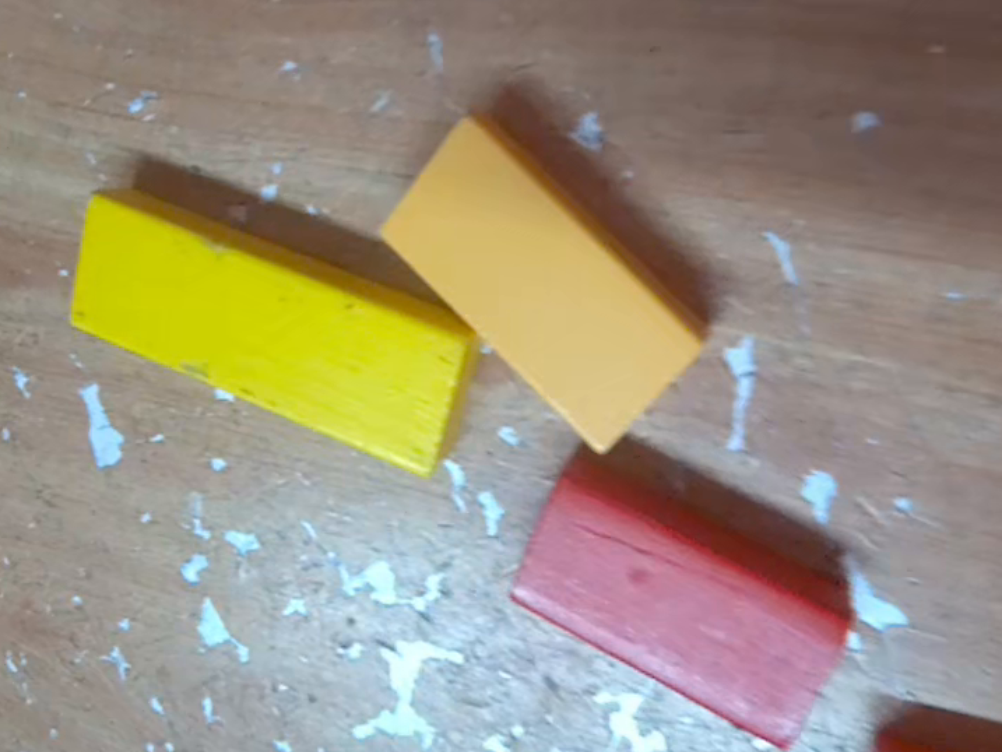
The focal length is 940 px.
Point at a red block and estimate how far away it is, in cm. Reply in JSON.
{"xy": [653, 582], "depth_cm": 18.4}
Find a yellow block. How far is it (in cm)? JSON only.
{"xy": [242, 313], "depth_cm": 20.1}
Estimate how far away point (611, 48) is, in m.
0.183
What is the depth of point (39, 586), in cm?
25.0
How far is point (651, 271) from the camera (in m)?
0.188
